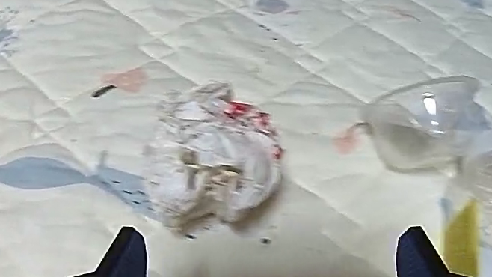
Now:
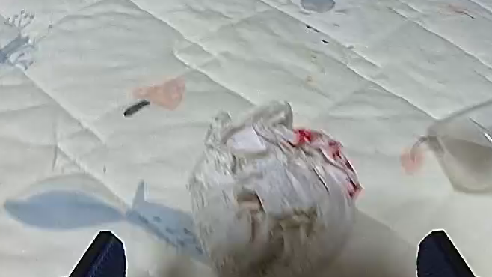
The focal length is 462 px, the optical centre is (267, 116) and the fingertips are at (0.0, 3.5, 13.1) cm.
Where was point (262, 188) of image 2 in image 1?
[198, 146]
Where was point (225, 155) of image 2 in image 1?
[174, 126]
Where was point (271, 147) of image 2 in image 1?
[210, 116]
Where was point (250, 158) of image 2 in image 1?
[192, 124]
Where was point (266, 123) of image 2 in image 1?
[208, 97]
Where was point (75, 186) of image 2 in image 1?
[47, 153]
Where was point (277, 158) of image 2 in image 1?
[213, 124]
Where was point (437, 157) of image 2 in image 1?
[371, 140]
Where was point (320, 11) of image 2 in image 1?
[273, 12]
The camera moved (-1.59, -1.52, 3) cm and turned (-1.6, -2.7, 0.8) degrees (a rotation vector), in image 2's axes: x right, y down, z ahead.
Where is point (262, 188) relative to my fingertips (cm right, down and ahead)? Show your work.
In image 1: (198, 146)
Lens distortion: small
Without the rotation = (198, 146) rotated by (1.6, 2.7, -0.8) degrees = (221, 134)
Parallax in y = 134 − 188 = -54 px
Pixels from centre = 134 − 116 = 18 px
Depth = (focal length × move down − pixels from centre × move ahead) / parallax = (462 × (-1.52) − 18 × 3) / (-54) = (-702.24 − 54) / (-54) = -756.24 / (-54) = 14.0 cm
Right of the camera = (x − centre x) × depth / focal length = (262 − 267) × 14.0 / 462 = -0.2 cm
Down from the camera = (y − centre y) × depth / focal length = (188 − 116) × 14.0 / 462 = 2.2 cm
Offset = (right, down, depth) − fingertips = (-0.2, 2.2, 14.0) − (0.0, 3.5, 13.1) = (-0.2, -1.3, 0.9) cm
Between the fingers? maybe
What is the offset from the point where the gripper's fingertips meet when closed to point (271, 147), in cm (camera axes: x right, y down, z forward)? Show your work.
In image 1: (210, 116)
Lens distortion: small
Without the rotation = (210, 116) rotated by (1.6, 2.7, -0.8) degrees = (232, 104)
Parallax in y = 104 − 147 = -43 px
Pixels from centre = 104 − 116 = -12 px
Depth = (focal length × move down − pixels from centre × move ahead) / parallax = (462 × (-1.52) − (-12) × 3) / (-43) = (-702.24 − (-36)) / (-43) = -666.24 / (-43) = 15.5 cm
Right of the camera = (x − centre x) × depth / focal length = (271 − 267) × 15.5 / 462 = 0.1 cm
Down from the camera = (y − centre y) × depth / focal length = (147 − 116) × 15.5 / 462 = 1.0 cm
Offset = (right, down, depth) − fingertips = (0.1, 1.0, 15.5) − (0.0, 3.5, 13.1) = (0.1, -2.5, 2.4) cm
Between the fingers? no
